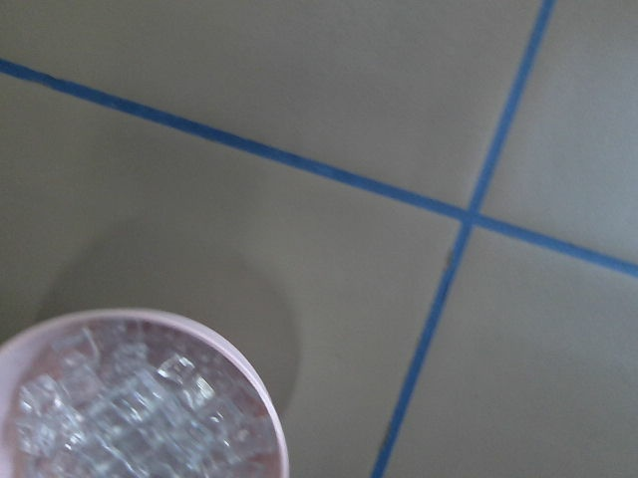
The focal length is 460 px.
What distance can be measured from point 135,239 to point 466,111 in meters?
0.277

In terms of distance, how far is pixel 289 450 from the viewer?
0.375 m

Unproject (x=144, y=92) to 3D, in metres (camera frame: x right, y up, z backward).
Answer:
(-0.133, 0.110, -0.349)

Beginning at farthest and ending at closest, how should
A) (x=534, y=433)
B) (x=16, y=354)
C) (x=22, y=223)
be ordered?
1. (x=534, y=433)
2. (x=22, y=223)
3. (x=16, y=354)

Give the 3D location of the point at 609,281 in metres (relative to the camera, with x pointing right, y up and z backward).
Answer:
(0.238, -0.036, -0.379)

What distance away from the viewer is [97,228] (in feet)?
1.164

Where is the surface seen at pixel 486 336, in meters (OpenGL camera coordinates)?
(0.136, -0.081, -0.377)

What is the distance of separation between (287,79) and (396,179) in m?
0.114

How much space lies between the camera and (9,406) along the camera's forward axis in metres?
0.304

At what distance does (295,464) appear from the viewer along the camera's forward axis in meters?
0.376

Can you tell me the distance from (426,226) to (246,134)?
0.158m

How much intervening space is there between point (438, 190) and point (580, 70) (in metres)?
0.148

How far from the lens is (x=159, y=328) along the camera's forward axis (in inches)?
12.39

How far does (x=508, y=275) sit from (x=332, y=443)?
0.652 ft

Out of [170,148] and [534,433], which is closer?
[170,148]

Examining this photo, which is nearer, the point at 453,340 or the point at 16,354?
the point at 16,354

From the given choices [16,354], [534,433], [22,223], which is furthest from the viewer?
[534,433]

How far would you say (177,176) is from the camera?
354 millimetres

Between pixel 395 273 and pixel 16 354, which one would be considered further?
pixel 395 273

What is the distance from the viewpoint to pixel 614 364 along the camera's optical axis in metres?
0.385

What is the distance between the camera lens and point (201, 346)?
0.315 metres

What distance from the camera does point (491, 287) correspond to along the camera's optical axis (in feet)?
1.227

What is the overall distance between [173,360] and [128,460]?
70 mm
